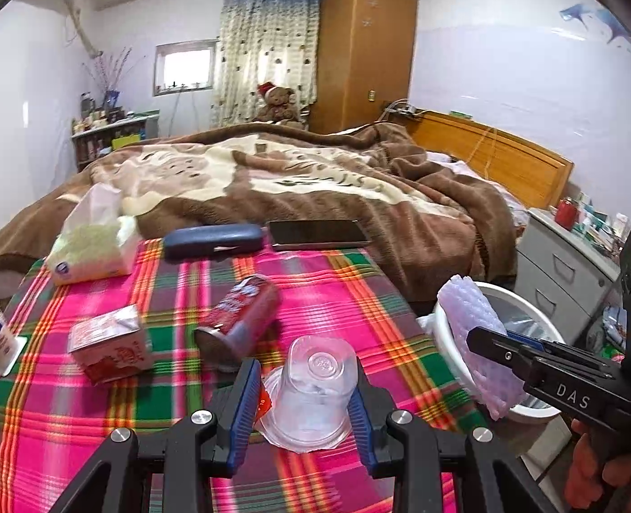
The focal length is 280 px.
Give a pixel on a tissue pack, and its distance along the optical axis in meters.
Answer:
[92,247], 0.281 meters

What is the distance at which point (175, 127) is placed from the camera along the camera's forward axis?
2127mm

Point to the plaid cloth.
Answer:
(58,427)

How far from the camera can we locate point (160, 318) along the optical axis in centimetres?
25.9

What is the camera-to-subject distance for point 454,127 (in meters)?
1.41

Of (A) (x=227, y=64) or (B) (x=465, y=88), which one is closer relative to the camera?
(B) (x=465, y=88)

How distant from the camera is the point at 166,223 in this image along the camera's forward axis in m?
0.51

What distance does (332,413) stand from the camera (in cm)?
9.8

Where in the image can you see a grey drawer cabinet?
[564, 270]

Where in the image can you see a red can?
(241,321)

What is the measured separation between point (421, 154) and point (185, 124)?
6.721 feet

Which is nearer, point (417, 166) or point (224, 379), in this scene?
point (224, 379)

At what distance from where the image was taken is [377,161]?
4.354 ft

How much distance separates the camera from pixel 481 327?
164mm

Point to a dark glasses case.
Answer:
(214, 240)

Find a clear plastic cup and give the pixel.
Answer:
(313, 396)

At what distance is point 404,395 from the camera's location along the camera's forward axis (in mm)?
215

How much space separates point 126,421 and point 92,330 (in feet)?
0.27

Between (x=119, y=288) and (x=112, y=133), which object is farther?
(x=112, y=133)

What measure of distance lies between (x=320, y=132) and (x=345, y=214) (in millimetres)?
1871

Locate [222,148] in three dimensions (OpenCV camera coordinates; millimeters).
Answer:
(-398, -487, 1112)

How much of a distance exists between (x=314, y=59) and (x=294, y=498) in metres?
2.81

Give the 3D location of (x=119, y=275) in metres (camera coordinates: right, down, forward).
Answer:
(-0.261, 0.018, 0.305)
